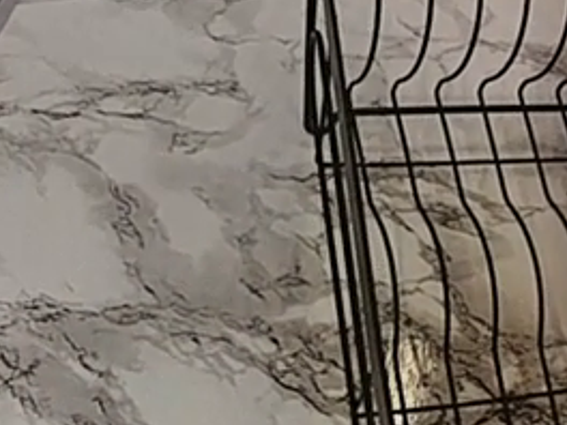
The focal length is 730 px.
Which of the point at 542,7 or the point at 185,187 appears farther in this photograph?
the point at 542,7

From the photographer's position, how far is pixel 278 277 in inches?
14.99

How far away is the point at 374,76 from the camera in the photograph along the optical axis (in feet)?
1.459

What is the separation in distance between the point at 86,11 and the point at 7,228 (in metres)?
0.159

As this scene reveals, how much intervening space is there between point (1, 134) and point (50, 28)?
82 millimetres

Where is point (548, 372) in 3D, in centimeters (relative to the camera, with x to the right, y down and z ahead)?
(13.8, 8.4, 35.7)

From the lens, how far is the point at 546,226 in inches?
15.89

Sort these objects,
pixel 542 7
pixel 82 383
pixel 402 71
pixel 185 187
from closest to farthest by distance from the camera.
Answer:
pixel 82 383
pixel 185 187
pixel 402 71
pixel 542 7

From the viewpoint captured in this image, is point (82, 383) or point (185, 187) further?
point (185, 187)

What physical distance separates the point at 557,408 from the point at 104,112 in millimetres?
306

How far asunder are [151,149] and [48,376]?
0.141 meters

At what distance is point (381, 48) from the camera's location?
1.494 feet

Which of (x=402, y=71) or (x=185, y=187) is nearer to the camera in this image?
(x=185, y=187)

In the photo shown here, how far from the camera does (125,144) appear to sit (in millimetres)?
412

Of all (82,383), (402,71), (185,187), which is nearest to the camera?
(82,383)

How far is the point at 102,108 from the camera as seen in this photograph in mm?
421

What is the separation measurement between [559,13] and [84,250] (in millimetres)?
360

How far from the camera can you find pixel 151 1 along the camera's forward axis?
0.461m

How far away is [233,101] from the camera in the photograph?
42.9cm

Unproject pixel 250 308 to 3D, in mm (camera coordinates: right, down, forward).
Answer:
(-17, 49, 373)

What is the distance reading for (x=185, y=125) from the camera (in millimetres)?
420

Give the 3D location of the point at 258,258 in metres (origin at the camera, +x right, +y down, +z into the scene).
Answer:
(-0.013, 0.024, 0.385)

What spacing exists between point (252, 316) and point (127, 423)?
8.4cm
